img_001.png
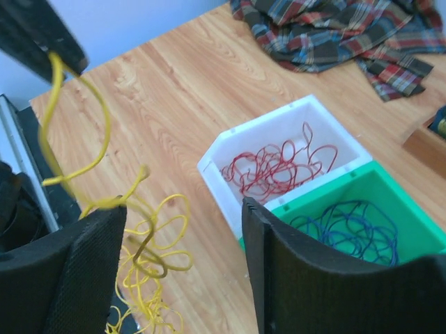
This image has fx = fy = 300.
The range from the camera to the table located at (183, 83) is 54.7 cm.
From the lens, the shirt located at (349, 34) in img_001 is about 56.2 cm away.
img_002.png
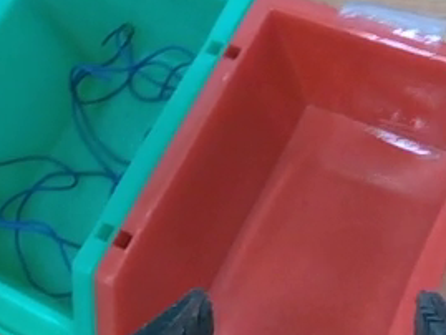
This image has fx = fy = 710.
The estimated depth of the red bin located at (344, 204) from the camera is 34.0 cm.
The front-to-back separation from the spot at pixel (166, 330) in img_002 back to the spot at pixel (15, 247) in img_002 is 26.3 cm.
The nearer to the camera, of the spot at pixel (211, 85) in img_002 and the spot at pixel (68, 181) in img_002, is the spot at pixel (211, 85) in img_002.
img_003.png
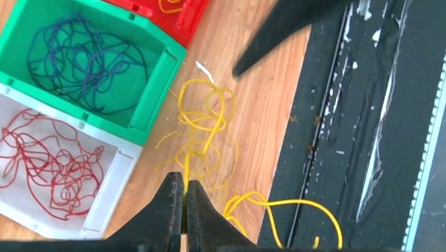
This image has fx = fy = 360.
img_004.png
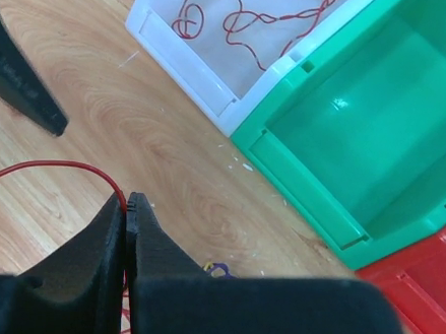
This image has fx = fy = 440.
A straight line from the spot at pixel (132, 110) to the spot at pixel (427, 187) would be 21.6 cm long.
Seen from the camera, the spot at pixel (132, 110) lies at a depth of 35.0 cm.
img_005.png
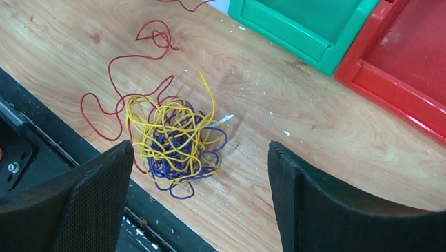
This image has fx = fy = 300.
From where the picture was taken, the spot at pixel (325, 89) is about 29.2 cm away.
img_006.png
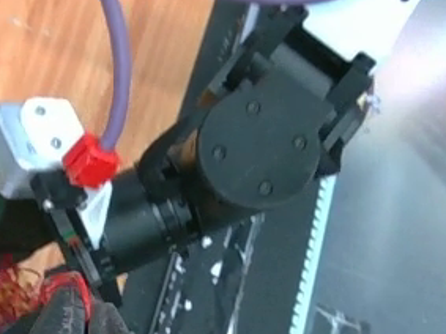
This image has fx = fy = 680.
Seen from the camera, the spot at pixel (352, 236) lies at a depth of 68.5 cm.
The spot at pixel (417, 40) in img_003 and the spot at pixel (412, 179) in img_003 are 16.3 cm apart.
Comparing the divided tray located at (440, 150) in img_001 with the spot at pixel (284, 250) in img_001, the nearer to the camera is the spot at pixel (284, 250) in img_001.
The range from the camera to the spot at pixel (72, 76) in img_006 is 64.0 cm.
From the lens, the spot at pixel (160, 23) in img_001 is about 64.6 cm away.
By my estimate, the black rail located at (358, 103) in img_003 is 43.4 cm from the camera.
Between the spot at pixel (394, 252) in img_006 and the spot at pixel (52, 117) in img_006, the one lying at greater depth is the spot at pixel (394, 252) in img_006.
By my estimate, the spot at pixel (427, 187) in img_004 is 31.0 cm from the camera.
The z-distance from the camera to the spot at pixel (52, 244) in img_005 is 7.2 cm.
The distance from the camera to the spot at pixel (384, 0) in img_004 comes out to 28.5 cm.
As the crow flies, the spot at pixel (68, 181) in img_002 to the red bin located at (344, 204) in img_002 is 14.8 cm.
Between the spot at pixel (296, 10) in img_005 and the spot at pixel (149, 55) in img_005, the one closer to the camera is the spot at pixel (296, 10) in img_005.
